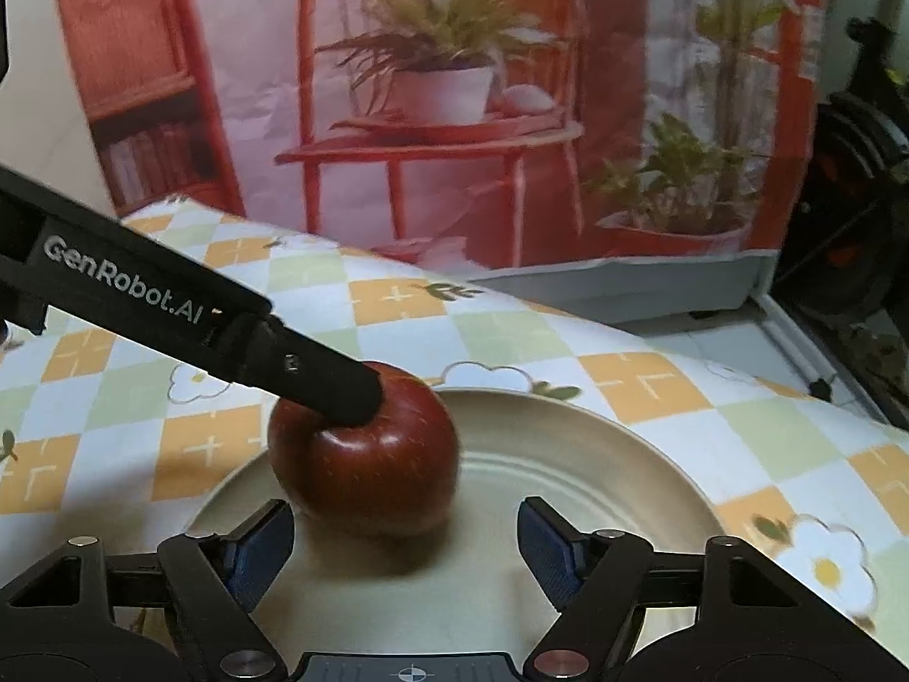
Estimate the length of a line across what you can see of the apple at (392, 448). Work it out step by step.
True size ≈ 5.6 cm
Opposite edges: (287, 493), (452, 423)
Size in pixels = sqrt((452 - 287)^2 + (493 - 423)^2) = 179 px
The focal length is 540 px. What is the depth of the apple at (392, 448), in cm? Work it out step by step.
Depth = focal length * true size / size in pixels = 540 * 5.6 / 179 = 16.9 cm
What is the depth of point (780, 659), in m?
0.05
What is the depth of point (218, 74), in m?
0.60
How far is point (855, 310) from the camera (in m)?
0.79
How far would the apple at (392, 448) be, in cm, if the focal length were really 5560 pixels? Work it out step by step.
Depth = focal length * true size / size in pixels = 5560 * 5.6 / 179 = 173.9 cm
